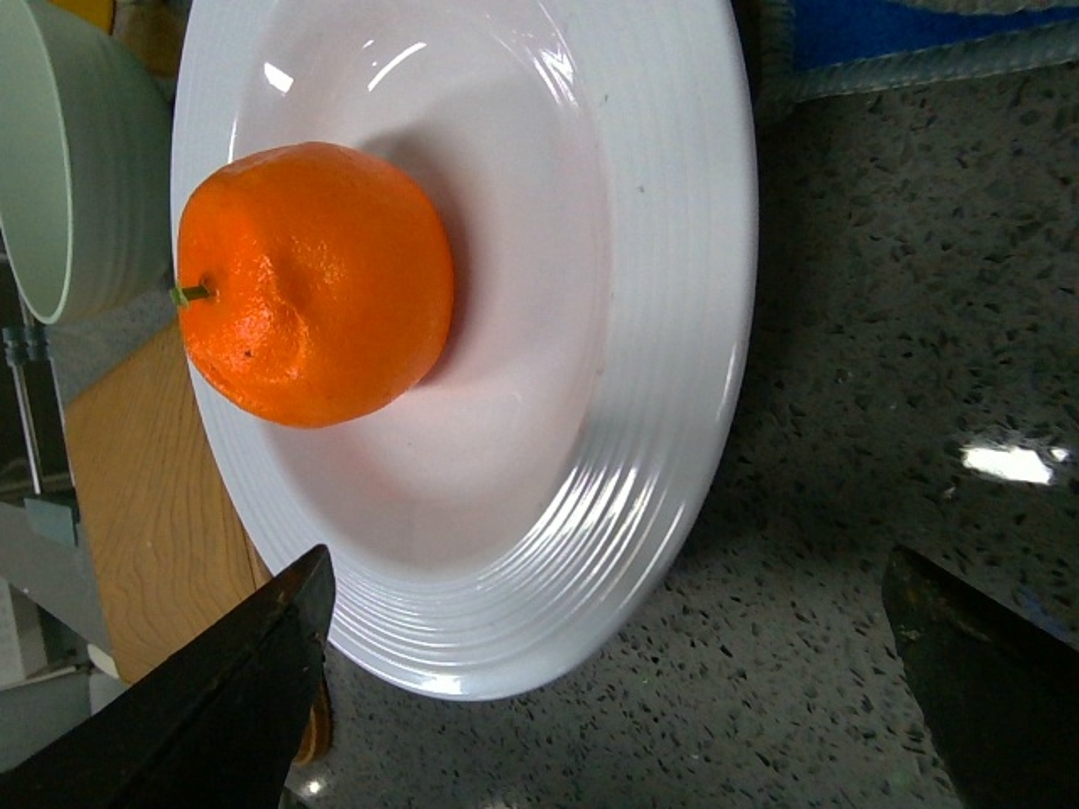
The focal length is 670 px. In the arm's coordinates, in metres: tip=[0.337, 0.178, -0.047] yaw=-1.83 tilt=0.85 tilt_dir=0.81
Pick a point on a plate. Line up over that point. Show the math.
Plate: pixel (499, 514)
Going straight down, the gripper lands at: (681, 528)
Offset right in the image: about -0.059 m
Offset up in the image: about -0.013 m, after correcting for the viewing angle (in raw pixels, the point is above the landing spot)
Image right, in the arm's axes = (cos(yaw), sin(yaw)) = (cos(-1.83), sin(-1.83)) = (-0.256, -0.967)
Image up, in the arm's axes = (-sin(yaw), cos(yaw)) = (0.967, -0.256)
Move = offset right * image right + offset up * image up = -0.059 * (-0.256, -0.967) + (-0.013) * (0.967, -0.256) = (0.003, 0.060) m
Target = tip + move = (0.337, 0.178) + (0.003, 0.060) = (0.340, 0.238) m
Distance to move = sqrt(0.003^2 + 0.060^2) = 0.060 m
Lined up before moving (within 0.02 m)? 0.060 >= 0.02, so no
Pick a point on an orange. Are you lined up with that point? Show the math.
Orange: pixel (312, 245)
Going straight down, the gripper lands at: (681, 528)
Offset right in the image: about -0.084 m
Offset up in the image: about 0.050 m
Image right, in the arm's axes = (cos(yaw), sin(yaw)) = (cos(-1.83), sin(-1.83)) = (-0.256, -0.967)
Image up, in the arm's axes = (-sin(yaw), cos(yaw)) = (0.967, -0.256)
Move = offset right * image right + offset up * image up = -0.084 * (-0.256, -0.967) + 0.050 * (0.967, -0.256) = (0.070, 0.068) m
Target = tip + move = (0.337, 0.178) + (0.070, 0.068) = (0.407, 0.246) m
Distance to move = sqrt(0.070^2 + 0.068^2) = 0.098 m
Lined up (within 0.02 m)? 0.098 >= 0.02, so no
